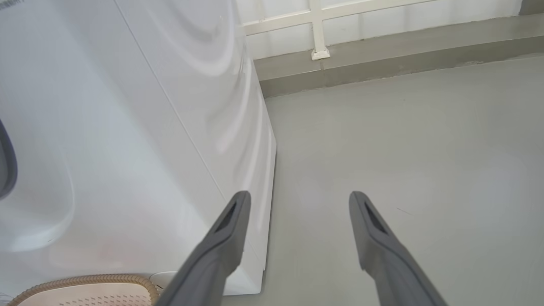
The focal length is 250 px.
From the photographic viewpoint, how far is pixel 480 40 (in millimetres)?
793

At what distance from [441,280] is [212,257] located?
17.89 inches

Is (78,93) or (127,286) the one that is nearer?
(78,93)

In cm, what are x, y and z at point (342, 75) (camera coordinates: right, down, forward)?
(26.0, -28.4, 90.1)

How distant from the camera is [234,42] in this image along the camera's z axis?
18.20 inches

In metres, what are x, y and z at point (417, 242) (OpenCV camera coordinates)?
(0.263, 0.163, 0.428)

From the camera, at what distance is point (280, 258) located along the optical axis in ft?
1.596

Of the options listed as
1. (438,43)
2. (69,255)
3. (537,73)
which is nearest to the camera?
(69,255)

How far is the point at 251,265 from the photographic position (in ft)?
1.312

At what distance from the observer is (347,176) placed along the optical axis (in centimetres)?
59.1

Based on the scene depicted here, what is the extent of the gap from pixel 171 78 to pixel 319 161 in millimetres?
474

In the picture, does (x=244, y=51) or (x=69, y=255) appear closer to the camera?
(x=69, y=255)

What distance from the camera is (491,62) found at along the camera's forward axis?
798 mm

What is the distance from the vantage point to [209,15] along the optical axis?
0.361m

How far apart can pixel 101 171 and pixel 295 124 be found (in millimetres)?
620

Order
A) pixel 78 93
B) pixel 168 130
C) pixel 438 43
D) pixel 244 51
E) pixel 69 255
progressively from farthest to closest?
1. pixel 438 43
2. pixel 244 51
3. pixel 69 255
4. pixel 168 130
5. pixel 78 93

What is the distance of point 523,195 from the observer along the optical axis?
42.8 centimetres

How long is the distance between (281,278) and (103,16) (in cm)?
45.1

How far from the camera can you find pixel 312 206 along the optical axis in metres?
0.556

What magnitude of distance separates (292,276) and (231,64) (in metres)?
0.390

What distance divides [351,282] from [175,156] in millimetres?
359

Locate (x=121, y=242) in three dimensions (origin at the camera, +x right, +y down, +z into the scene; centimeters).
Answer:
(-19.2, 11.5, 32.9)

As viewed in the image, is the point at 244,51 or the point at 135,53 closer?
the point at 135,53
